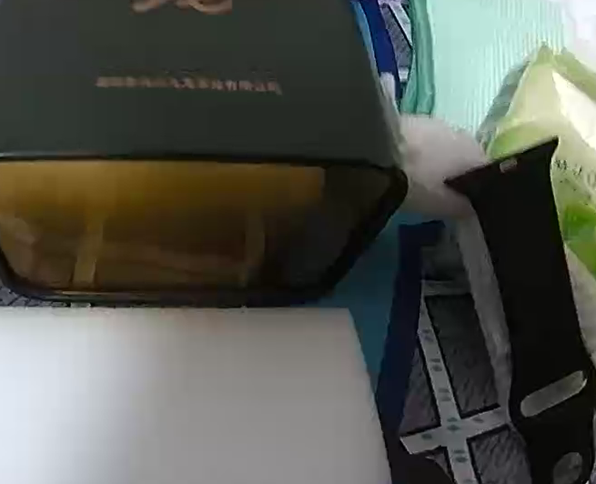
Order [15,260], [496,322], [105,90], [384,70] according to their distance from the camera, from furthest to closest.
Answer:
[384,70]
[496,322]
[15,260]
[105,90]

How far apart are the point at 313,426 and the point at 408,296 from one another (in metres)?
0.062

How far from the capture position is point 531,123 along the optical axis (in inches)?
5.91

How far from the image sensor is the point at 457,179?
4.93 inches

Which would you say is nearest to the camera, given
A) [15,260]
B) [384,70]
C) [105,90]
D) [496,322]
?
[105,90]

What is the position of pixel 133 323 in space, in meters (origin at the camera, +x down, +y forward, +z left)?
(0.015, 0.097, 0.029)

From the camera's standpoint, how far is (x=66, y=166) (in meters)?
0.080

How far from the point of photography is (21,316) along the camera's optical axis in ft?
0.300

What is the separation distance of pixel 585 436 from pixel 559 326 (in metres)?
0.034

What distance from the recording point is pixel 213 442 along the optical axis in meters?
0.087

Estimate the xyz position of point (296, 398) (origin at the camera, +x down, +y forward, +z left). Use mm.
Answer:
(27, 97, 0)

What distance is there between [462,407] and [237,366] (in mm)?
70

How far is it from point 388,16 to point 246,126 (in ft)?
0.467

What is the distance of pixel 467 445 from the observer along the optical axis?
13.2 cm

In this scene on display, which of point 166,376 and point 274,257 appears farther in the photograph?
point 274,257

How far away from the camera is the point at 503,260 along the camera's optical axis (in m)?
0.127

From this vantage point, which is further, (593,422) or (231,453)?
(593,422)

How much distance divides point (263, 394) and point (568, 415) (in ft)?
0.296

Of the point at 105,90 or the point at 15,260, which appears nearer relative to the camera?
the point at 105,90

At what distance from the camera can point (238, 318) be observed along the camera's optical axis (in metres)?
0.104

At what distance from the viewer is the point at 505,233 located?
4.95 inches

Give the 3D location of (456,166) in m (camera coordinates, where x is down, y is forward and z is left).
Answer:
(-0.018, 0.131, -0.039)

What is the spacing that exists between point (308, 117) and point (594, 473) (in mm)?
131
